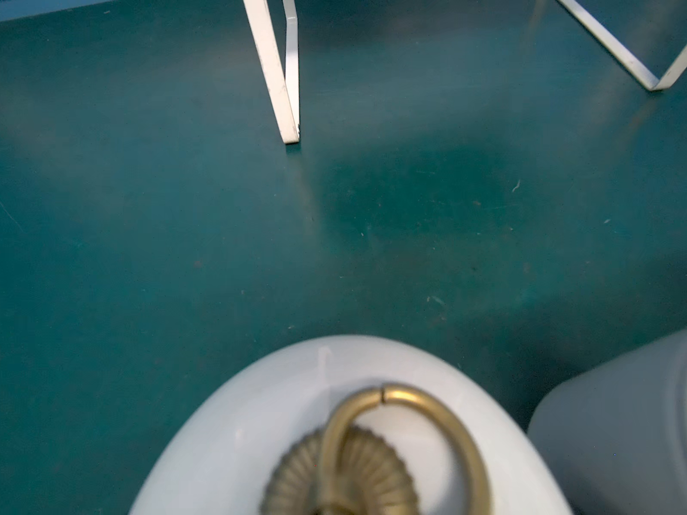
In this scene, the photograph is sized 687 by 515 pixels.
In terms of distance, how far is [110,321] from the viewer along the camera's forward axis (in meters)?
0.16

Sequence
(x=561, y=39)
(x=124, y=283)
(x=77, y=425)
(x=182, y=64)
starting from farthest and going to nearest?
(x=182, y=64) > (x=561, y=39) > (x=124, y=283) > (x=77, y=425)

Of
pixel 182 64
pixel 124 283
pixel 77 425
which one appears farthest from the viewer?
pixel 182 64

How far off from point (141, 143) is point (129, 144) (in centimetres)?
1.0

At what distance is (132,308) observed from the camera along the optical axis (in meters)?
0.16

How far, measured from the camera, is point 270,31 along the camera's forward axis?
170 mm

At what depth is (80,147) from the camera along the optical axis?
239 millimetres

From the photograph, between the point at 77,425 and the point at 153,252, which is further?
the point at 153,252

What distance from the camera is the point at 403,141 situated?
0.679 feet

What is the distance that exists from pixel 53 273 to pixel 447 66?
12.37 inches

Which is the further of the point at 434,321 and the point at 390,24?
the point at 390,24

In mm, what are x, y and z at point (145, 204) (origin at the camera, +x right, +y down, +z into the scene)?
(-132, -32, 200)

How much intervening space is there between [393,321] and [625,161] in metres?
0.18

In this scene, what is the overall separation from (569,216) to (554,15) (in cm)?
22.6

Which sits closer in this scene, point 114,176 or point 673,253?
point 673,253

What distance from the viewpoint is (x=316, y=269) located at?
0.16 meters

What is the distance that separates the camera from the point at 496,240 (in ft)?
0.53

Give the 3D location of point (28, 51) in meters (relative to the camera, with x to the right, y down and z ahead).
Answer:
(-0.336, -0.207, 0.333)

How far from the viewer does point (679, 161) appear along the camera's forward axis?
176 mm

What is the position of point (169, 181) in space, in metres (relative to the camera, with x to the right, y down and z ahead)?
(-0.121, -0.049, 0.209)

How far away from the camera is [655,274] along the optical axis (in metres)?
0.14

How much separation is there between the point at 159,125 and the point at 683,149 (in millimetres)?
372

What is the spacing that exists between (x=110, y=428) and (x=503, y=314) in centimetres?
19.2
